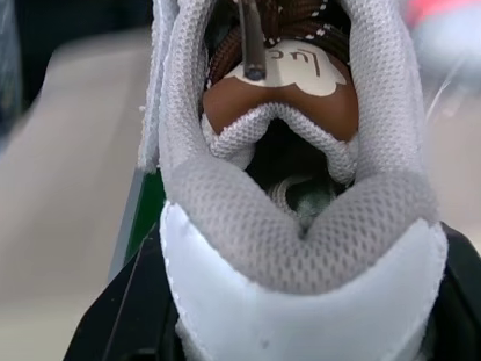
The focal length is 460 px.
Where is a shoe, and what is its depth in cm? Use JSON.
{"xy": [304, 242], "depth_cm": 5.9}
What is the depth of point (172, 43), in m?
0.085
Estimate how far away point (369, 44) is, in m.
0.081
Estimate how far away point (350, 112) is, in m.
0.079
